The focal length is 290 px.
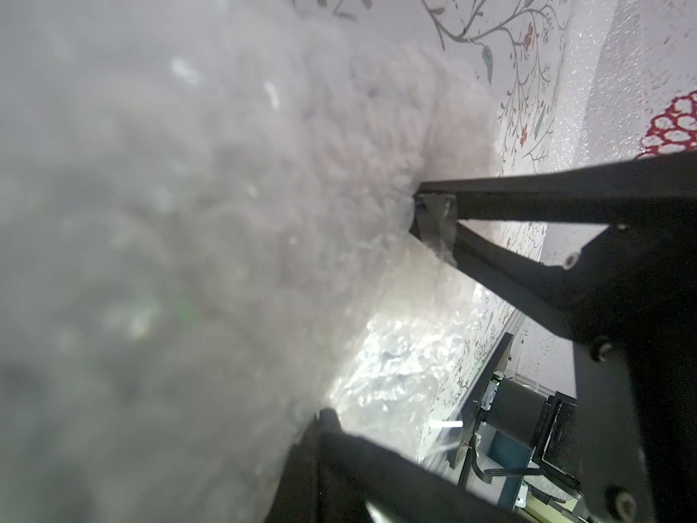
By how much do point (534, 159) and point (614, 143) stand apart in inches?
10.28

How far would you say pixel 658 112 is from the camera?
16.47 inches

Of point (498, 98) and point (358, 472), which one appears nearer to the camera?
point (358, 472)

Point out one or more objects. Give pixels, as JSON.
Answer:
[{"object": "bubble wrap", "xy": [243, 204]}]

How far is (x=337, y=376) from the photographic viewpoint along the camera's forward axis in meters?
0.114

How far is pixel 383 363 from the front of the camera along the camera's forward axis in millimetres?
138

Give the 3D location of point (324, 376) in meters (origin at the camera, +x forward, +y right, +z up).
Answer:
(0.106, -0.009, -0.039)

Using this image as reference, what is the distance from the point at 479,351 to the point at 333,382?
0.262 meters

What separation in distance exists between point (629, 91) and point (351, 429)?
562mm

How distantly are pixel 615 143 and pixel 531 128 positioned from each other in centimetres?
29.1

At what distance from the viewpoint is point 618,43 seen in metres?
0.407

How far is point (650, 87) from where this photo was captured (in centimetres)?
41.3

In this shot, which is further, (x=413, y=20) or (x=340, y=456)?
(x=413, y=20)

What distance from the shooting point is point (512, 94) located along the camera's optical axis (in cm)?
21.8

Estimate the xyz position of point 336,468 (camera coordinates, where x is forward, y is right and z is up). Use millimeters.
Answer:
(68, -3, -45)

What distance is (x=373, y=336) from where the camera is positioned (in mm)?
126

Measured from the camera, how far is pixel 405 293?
0.437 ft

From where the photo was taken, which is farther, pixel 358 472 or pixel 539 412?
pixel 539 412
